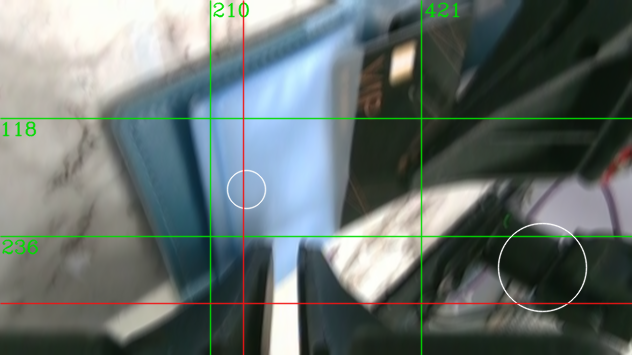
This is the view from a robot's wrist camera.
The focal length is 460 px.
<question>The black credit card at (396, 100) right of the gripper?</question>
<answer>yes</answer>
